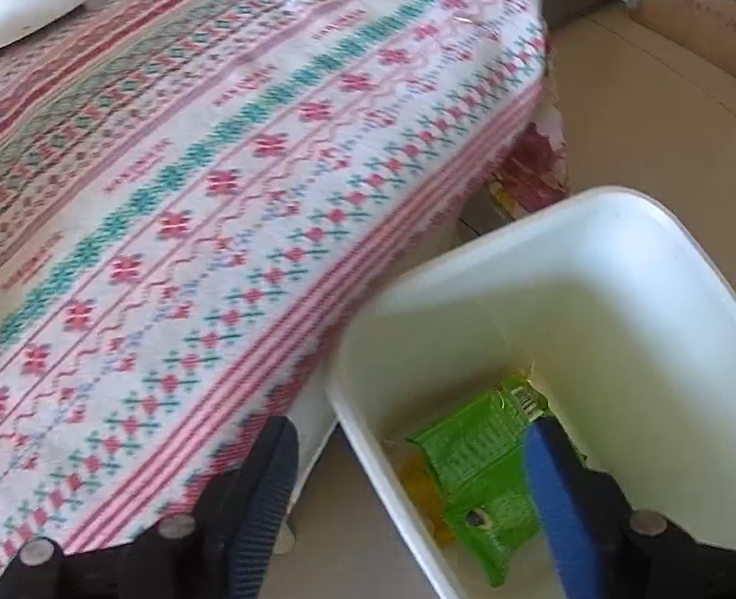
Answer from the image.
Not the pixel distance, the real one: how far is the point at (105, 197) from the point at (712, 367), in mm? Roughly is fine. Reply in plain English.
Just about 354 millimetres.

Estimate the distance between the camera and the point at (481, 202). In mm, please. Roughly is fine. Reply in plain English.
Roughly 431 millimetres.

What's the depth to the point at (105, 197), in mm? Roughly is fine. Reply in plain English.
The point at (105, 197) sits about 212 millimetres away.

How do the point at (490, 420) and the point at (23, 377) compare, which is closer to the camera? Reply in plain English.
Pretty sure it's the point at (23, 377).

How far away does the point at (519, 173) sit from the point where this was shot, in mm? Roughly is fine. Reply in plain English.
It's 395 millimetres away.

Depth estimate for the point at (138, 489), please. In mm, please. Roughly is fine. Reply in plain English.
Approximately 152 millimetres.

